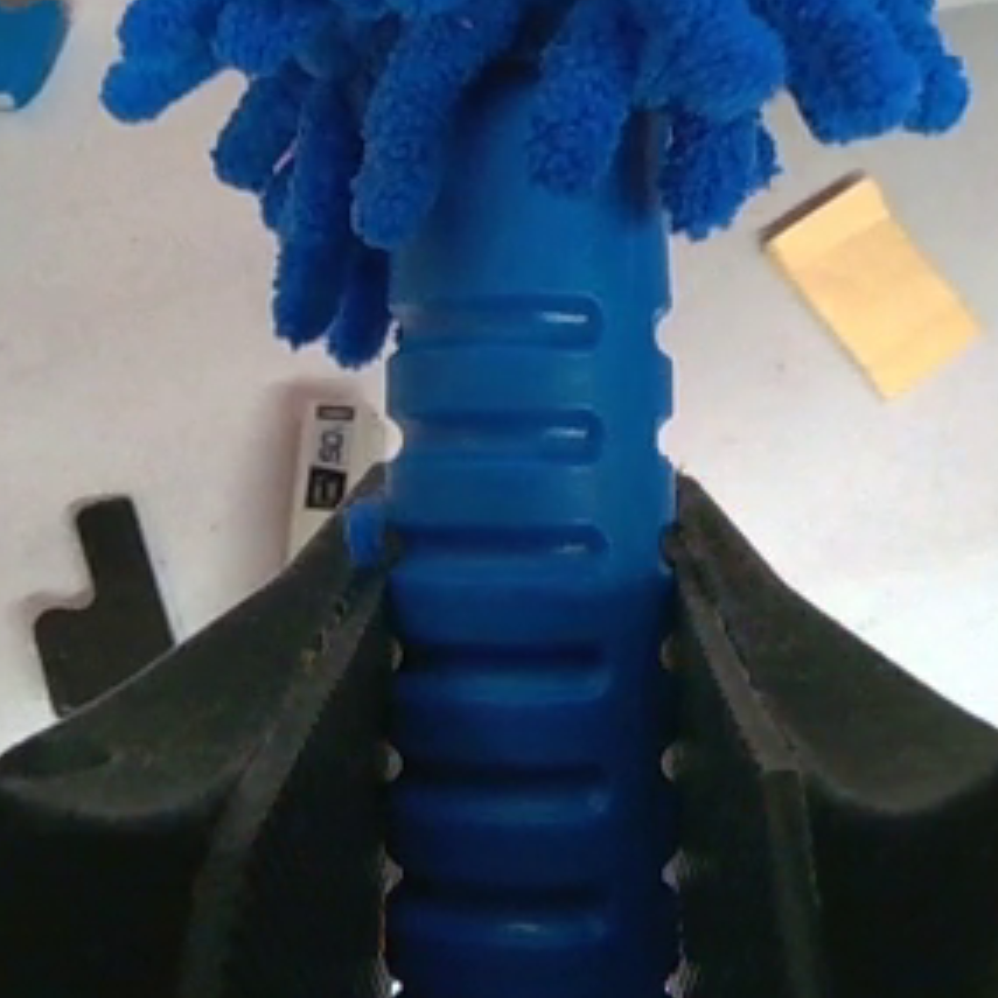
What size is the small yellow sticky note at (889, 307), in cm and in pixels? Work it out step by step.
Real size ≈ 7.8 cm
Endpoints: (813, 205), (934, 368)
Apparent size = √((934 − 813)² + (368 − 205)²) = 203 px
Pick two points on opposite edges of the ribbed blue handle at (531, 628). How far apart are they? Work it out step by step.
Real size ≈ 2.1 cm
Endpoints: (397, 628), (663, 628)
Apparent size = 663 − 397 = 266 px
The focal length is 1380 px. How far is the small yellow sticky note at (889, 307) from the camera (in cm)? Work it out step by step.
Depth = focal length × real size / apparent size = 1380 × 7.8 / 203 = 53.0 cm
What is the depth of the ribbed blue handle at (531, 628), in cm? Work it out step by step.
Depth = focal length × real size / apparent size = 1380 × 2.1 / 266 = 10.9 cm
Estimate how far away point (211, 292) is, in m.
0.51
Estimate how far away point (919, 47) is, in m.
0.11
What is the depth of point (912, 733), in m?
0.08
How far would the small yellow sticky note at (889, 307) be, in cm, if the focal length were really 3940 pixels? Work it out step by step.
Depth = focal length × real size / apparent size = 3940 × 7.8 / 203 = 151.4 cm
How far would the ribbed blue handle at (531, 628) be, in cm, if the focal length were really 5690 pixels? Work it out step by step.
Depth = focal length × real size / apparent size = 5690 × 2.1 / 266 = 44.9 cm
